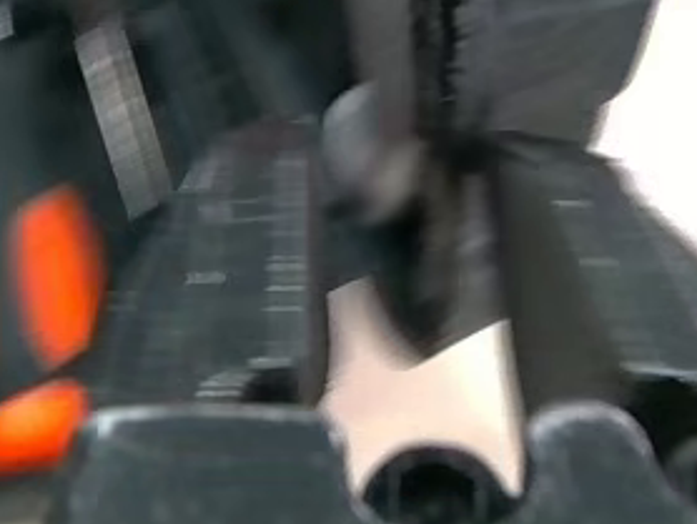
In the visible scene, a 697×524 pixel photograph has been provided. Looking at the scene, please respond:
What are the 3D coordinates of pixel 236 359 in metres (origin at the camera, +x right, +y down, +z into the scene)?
(-0.008, 0.007, 0.071)

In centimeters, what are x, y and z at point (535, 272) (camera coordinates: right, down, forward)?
(1.7, 0.1, 9.1)

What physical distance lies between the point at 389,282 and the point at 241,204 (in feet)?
0.154

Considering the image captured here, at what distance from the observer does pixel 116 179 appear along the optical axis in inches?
6.97

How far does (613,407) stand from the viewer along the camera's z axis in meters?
0.075

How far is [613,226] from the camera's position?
88mm

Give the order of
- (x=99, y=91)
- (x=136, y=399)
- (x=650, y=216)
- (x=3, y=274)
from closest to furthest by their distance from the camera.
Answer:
(x=136, y=399) → (x=650, y=216) → (x=3, y=274) → (x=99, y=91)

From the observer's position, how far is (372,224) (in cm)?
12.5

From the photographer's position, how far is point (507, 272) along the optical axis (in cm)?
10.0

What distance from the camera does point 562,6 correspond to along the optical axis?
107mm

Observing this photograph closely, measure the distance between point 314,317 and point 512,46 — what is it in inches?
1.89

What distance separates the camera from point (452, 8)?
4.03 inches

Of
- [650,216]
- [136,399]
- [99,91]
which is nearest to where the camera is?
[136,399]

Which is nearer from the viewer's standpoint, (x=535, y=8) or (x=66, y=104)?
(x=535, y=8)

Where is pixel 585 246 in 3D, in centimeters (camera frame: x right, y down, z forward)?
(2.0, -0.1, 8.4)

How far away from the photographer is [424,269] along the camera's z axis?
12.7 centimetres

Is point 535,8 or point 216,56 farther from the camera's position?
point 216,56

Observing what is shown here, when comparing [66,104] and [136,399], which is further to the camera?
[66,104]

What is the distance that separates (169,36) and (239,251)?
0.119 metres

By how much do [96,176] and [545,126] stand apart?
0.087 m

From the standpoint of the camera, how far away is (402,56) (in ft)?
0.362

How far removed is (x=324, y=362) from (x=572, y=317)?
0.81 inches
